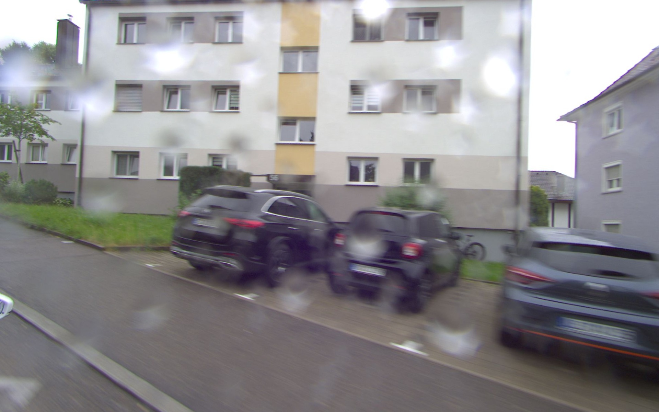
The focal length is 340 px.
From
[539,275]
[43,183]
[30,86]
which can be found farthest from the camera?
[30,86]

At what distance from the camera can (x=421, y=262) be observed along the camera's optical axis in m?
4.91

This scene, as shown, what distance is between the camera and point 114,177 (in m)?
14.4

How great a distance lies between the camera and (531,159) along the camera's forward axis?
12576 millimetres

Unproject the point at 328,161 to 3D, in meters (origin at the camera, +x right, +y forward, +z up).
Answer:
(-0.08, 13.32, 2.02)

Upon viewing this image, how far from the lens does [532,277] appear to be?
3641mm

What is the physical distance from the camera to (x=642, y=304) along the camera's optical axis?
3.14 m

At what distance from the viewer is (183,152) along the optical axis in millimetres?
13958

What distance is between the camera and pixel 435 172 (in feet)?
42.3

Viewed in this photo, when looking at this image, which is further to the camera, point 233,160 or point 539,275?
point 233,160

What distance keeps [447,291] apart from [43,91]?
22.7 meters

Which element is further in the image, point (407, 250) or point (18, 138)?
point (18, 138)

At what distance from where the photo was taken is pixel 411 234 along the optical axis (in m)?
5.07

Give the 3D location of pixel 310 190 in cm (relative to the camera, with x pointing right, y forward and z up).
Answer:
(-82, 1367, 97)

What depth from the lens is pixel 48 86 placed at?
18.2 meters

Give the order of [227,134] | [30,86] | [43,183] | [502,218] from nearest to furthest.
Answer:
[502,218]
[227,134]
[43,183]
[30,86]

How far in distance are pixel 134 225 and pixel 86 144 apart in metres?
7.79

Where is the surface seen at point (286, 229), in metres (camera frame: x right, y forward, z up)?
(-0.77, 5.75, -0.24)

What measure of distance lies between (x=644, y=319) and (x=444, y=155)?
10321 millimetres

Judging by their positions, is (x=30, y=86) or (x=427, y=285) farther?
(x=30, y=86)

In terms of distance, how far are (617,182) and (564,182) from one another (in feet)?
66.4

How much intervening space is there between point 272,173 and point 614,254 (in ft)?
37.9

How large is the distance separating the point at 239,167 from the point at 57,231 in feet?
22.1
